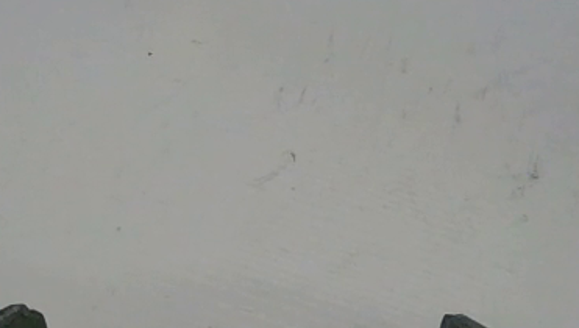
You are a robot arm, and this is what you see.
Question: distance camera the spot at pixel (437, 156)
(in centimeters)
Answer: 28.1

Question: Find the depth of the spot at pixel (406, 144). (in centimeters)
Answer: 28.3

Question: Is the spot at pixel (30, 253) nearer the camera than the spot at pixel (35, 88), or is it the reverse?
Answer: spot at pixel (30, 253)

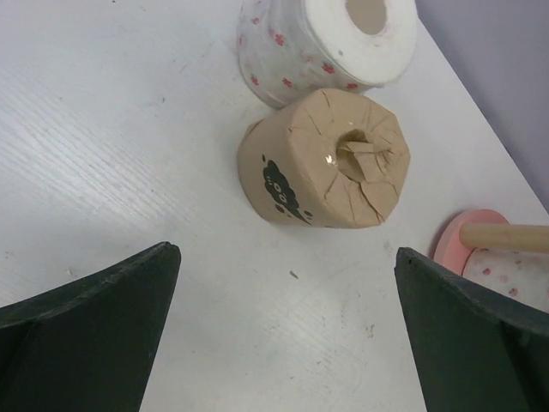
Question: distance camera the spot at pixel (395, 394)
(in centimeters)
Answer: 43.7

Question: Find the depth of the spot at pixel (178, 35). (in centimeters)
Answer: 32.4

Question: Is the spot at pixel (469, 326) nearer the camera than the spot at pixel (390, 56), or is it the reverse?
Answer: spot at pixel (469, 326)

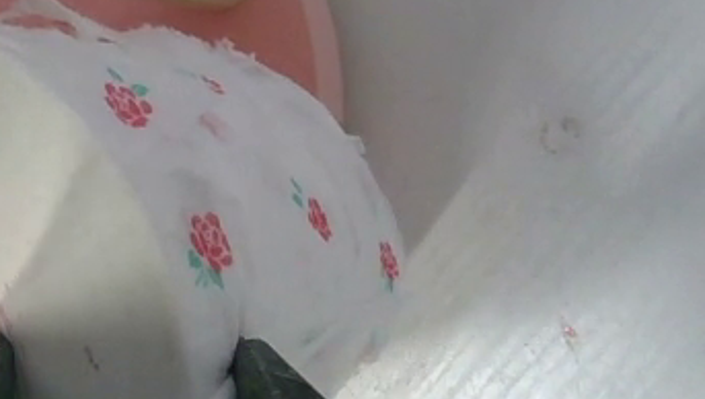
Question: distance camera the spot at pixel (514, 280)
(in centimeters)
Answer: 26.0

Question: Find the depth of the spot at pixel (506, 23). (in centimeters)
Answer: 25.5

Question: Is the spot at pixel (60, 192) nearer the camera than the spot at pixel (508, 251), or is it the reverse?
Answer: spot at pixel (60, 192)

